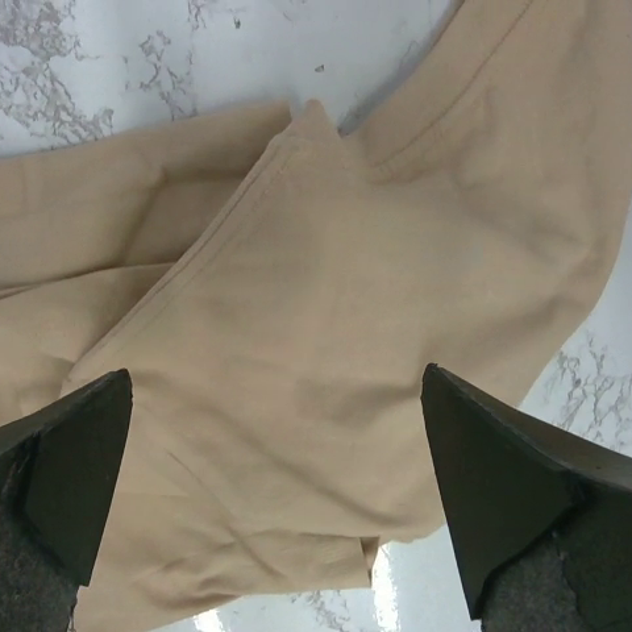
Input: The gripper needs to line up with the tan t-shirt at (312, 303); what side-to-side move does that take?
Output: That's 15 mm right.
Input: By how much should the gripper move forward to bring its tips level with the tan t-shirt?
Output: The tan t-shirt is 61 mm ahead.
